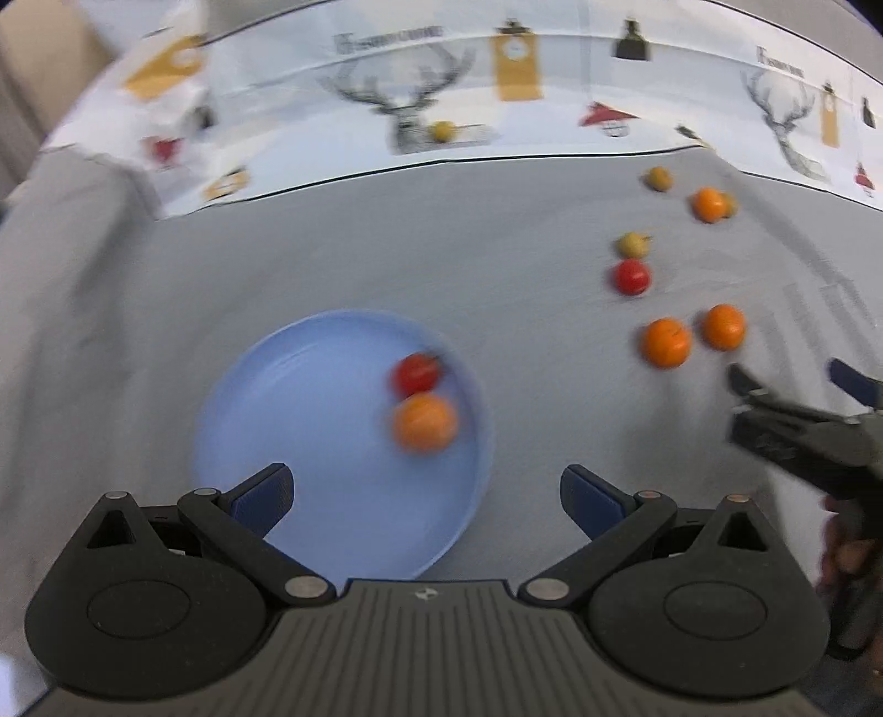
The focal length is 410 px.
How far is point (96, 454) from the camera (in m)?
0.25
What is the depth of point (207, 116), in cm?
41.9
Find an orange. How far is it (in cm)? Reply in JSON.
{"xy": [666, 342], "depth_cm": 26.3}
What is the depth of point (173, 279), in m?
0.35
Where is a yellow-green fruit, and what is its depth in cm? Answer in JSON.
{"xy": [633, 245], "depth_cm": 31.2}
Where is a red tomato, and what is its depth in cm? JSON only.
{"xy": [418, 372], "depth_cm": 26.3}
